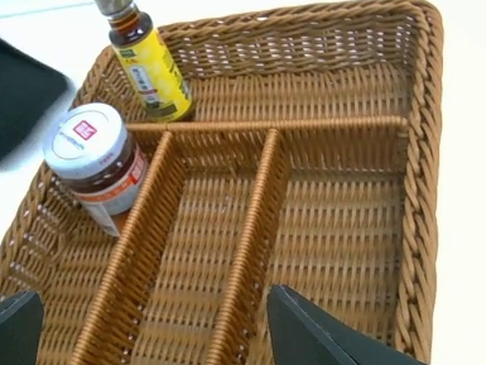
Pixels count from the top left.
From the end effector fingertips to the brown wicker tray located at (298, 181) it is 257 mm.
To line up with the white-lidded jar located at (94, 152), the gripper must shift left.
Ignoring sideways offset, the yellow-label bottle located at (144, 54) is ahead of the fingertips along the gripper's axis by 275 mm.
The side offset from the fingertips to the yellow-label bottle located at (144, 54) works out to 13 mm to the left.
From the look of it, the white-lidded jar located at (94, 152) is 335 mm from the camera.
